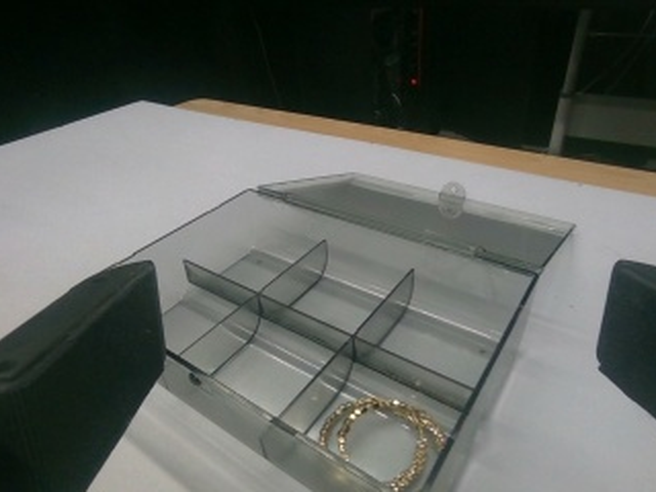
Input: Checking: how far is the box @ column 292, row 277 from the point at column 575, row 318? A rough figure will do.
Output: Just about 155 mm.
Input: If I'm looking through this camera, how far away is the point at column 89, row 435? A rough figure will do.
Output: Maybe 65 mm.
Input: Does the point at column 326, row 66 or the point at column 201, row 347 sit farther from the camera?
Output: The more distant is the point at column 326, row 66.
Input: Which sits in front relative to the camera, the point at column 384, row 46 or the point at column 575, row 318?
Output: The point at column 575, row 318 is nearer.
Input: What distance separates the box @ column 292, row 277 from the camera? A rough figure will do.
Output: Somewhere near 252 mm.
